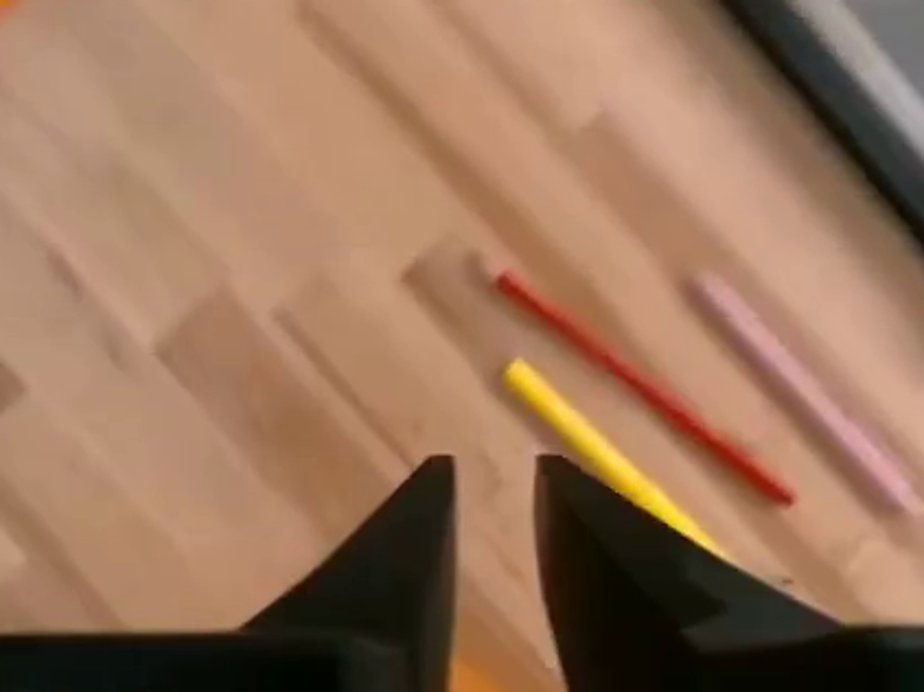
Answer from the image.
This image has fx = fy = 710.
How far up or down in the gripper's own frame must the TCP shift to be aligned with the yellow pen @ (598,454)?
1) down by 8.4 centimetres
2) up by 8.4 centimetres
1)
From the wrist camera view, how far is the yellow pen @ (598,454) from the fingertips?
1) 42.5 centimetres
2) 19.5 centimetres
2)
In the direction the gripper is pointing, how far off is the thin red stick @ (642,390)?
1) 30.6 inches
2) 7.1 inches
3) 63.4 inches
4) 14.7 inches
2)
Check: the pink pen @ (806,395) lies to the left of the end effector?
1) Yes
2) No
2)
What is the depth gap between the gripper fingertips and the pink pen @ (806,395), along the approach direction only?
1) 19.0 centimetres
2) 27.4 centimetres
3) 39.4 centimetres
1)
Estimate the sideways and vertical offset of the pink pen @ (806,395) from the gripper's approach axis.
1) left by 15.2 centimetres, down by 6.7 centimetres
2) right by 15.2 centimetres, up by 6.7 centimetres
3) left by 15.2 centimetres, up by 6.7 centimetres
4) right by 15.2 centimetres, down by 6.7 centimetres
4)
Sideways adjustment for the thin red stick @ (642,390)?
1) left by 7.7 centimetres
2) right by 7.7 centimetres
2)
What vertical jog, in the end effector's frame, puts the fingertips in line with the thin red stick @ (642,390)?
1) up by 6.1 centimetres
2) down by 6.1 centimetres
2)
